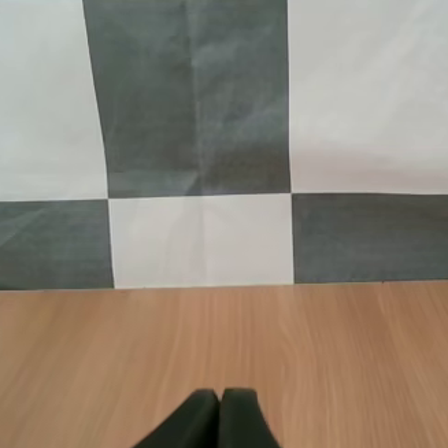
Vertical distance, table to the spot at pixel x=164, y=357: 0 centimeters.
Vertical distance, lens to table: 23 centimeters.
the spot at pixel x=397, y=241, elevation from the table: 4 centimeters.
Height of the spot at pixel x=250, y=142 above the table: 12 centimeters.
